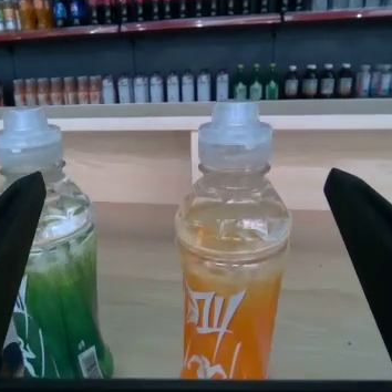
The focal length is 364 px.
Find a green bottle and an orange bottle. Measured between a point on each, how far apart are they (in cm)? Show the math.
Green bottle: at (47, 273), depth ~ 21.9 cm
Orange bottle: at (233, 263), depth ~ 18.1 cm
Gap in the image plane ~ 10.6 cm
Depth gap = 21.9 - 18.1 = 3.8 cm
Total distance = sqrt(gap in the image plane**2 + depth gap**2) = sqrt(10.6**2 + 3.8**2) = 11.3 cm
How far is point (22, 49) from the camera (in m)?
2.085
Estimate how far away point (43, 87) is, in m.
1.962
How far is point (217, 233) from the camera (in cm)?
18.4
